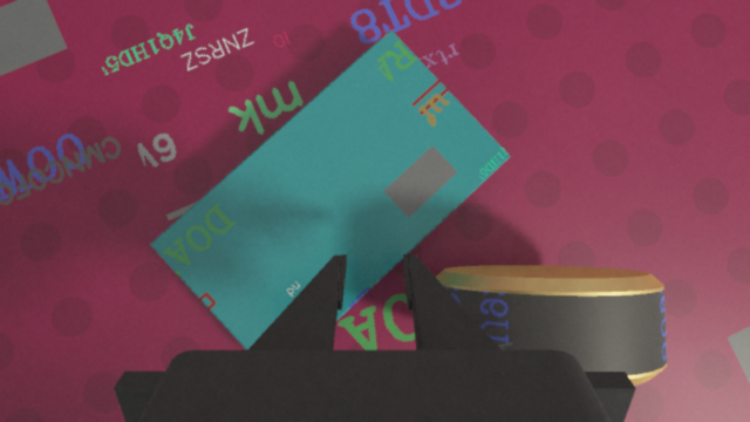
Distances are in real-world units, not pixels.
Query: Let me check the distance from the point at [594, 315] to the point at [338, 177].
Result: 11.5 centimeters
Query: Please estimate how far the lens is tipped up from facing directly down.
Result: 4°
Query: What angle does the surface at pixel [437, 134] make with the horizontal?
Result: 0°
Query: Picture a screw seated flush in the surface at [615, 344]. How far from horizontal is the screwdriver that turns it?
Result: 82°
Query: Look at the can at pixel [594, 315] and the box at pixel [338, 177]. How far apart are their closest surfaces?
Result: 1.6 centimeters
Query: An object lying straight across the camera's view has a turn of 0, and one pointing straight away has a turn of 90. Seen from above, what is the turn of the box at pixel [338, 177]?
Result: 43°
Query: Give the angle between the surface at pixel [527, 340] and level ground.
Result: 25°
